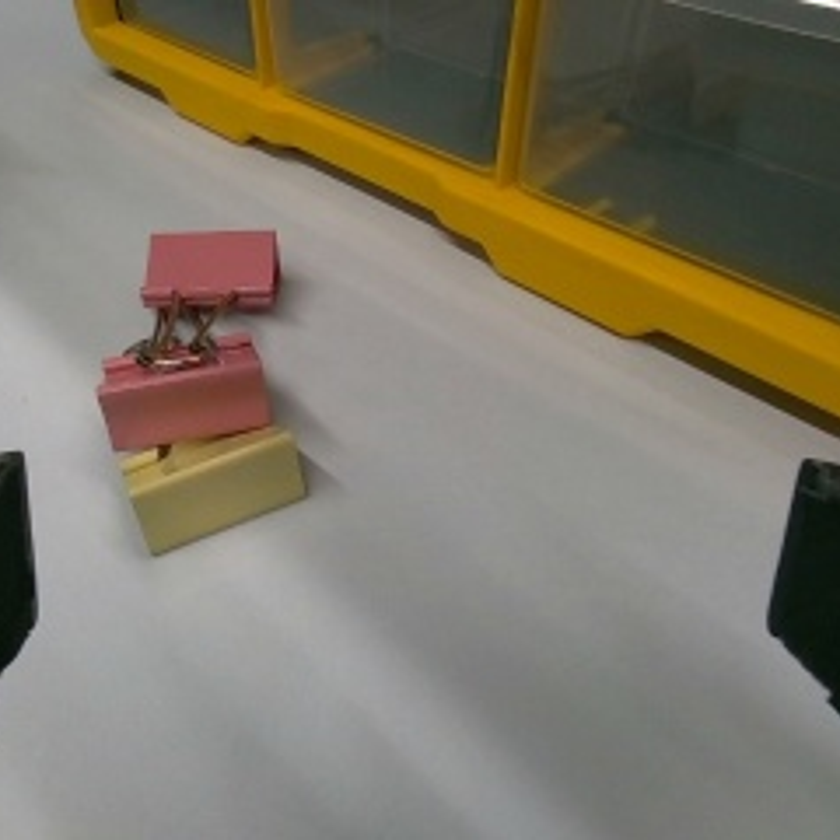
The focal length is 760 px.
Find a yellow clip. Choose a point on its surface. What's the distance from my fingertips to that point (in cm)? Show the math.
Where the fingertips would meet: at (384, 464), depth ≈ 11.2 cm
Yellow clip: at (204, 484), depth ≈ 18.2 cm
Ahead = object depth − fingertip depth = 18.2 − 11.2 = 7.0 cm
Right of the fingertips ≈ -3.7 cm
Down from the fingertips ≈ 0.9 cm
Distance = √(ahead² + right² + down²) = √(7.0² + (-3.7)² + 0.9²) = 8.0 cm
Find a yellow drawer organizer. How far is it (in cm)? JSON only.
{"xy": [754, 173], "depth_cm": 19.1}
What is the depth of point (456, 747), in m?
0.150
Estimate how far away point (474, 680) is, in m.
0.159
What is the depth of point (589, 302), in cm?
23.2
